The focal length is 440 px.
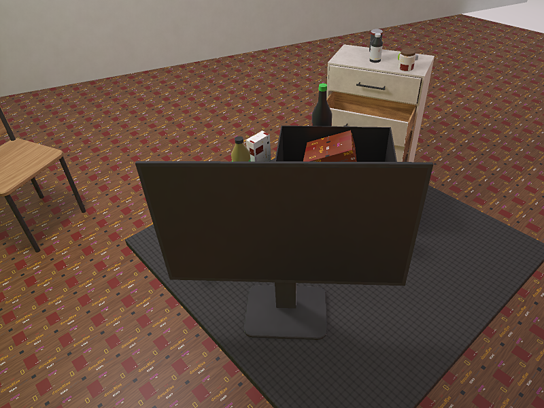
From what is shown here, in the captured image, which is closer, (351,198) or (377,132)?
(351,198)

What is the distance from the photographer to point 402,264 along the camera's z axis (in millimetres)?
1060

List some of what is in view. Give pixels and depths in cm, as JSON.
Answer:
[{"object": "box", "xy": [332, 149], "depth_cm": 149.0}, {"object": "monitor", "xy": [286, 230], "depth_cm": 101.4}]

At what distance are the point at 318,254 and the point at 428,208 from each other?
0.64m

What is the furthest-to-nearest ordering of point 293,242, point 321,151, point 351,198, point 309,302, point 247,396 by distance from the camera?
1. point 247,396
2. point 321,151
3. point 309,302
4. point 293,242
5. point 351,198

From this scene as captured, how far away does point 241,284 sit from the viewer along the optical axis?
51.34 inches

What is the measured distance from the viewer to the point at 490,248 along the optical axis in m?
1.37

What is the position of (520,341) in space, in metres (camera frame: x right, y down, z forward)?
(1.144, 0.631, 2.042)

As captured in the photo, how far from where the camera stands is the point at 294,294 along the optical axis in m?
1.18

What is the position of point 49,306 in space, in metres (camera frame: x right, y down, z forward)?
(-1.158, 0.534, 2.315)

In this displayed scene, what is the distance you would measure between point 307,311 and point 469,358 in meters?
1.18

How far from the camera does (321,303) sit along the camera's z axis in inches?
48.33

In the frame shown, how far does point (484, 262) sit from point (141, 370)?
1.52m

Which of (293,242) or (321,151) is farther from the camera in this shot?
(321,151)

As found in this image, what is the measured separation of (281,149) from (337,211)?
0.74m

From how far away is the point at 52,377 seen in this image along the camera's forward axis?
200.8 centimetres

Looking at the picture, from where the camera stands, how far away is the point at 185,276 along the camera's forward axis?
114.7 centimetres

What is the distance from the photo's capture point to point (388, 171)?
887mm
